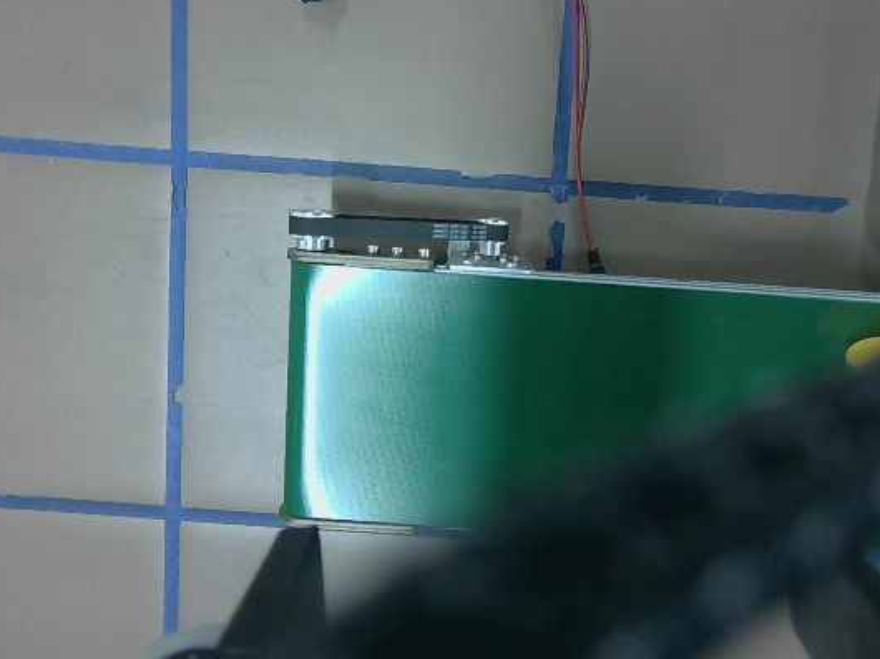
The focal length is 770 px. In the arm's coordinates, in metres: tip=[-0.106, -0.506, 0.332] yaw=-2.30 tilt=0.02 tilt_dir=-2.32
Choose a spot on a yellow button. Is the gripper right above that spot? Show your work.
Yellow button: at (877, 347)
Where the gripper would land: (504, 312)
Gap right in the image ≈ 0.210 m
Gap up in the image ≈ -0.025 m
Image right, in the arm's axes = (cos(yaw), sin(yaw)) = (cos(-2.30), sin(-2.30)) = (-0.666, -0.746)
Image up, in the arm's axes = (-sin(yaw), cos(yaw)) = (0.746, -0.666)
Move = gap right × image right + gap up × image up = 0.210 × (-0.666, -0.746) + (-0.025) × (0.746, -0.666) = (-0.159, -0.140) m
New position = tip + move = (-0.106, -0.506) + (-0.159, -0.140) = (-0.265, -0.646) m
Distance to move = √((-0.159)² + (-0.140)²) = 0.212 m
Lined up (within 0.02 m)? 0.212 ≥ 0.02, so no
